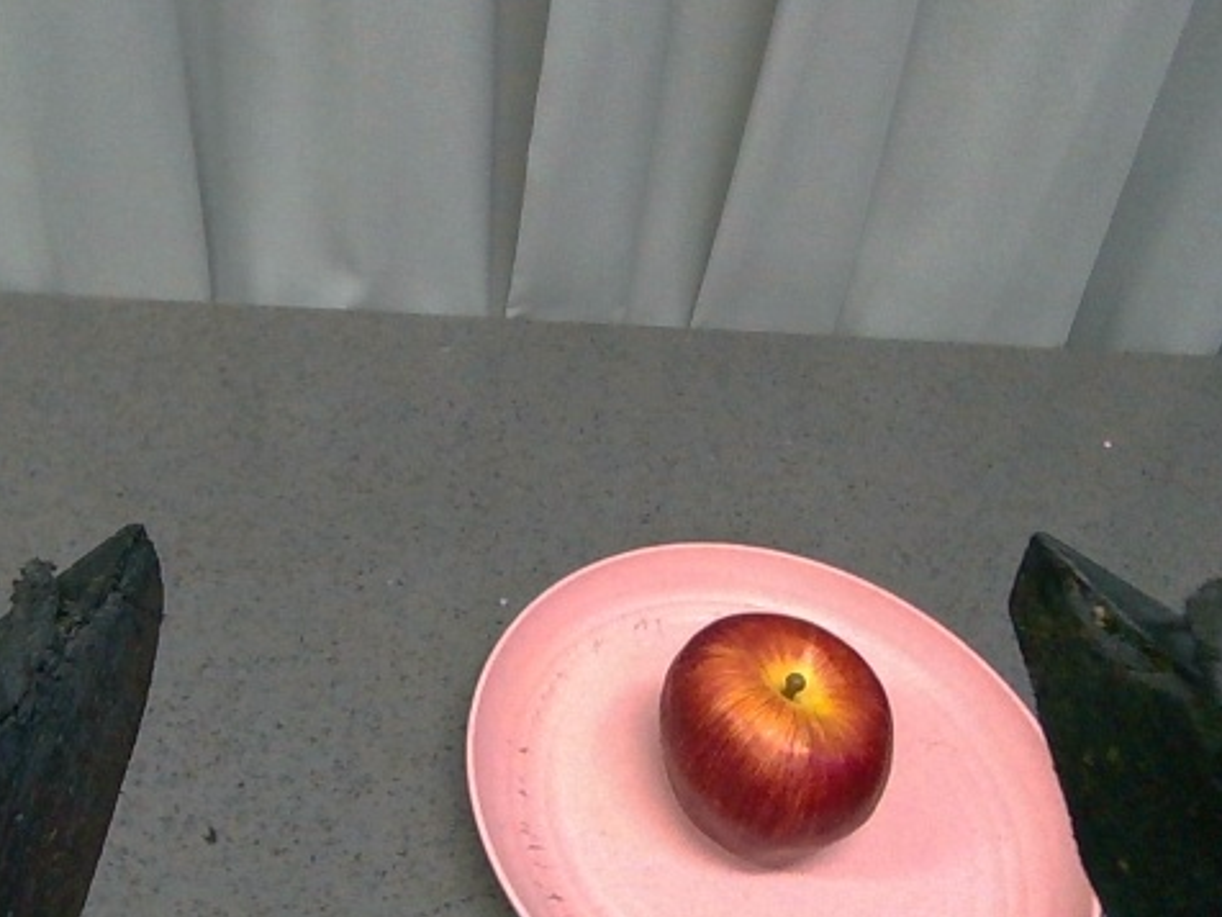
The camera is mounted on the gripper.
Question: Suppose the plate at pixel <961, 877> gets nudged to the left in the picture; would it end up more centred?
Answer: yes

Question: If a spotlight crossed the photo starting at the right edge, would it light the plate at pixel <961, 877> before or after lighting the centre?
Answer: before

